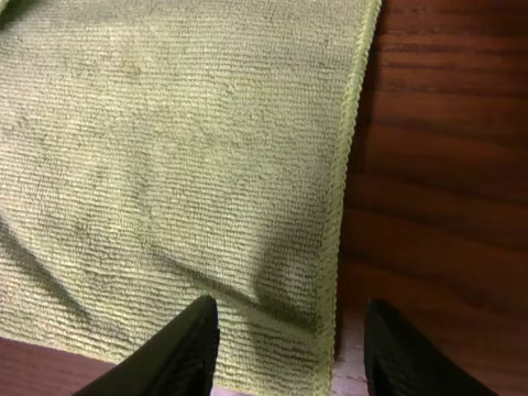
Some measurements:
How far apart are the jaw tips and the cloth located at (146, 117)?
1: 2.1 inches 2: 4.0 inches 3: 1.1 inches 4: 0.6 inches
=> 2
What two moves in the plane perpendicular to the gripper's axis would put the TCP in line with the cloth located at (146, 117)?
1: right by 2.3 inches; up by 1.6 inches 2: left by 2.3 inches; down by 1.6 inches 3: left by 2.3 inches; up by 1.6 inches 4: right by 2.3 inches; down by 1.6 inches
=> 3
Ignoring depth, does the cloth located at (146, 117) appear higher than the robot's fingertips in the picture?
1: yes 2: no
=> 1
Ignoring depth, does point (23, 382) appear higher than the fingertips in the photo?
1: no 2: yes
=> 1
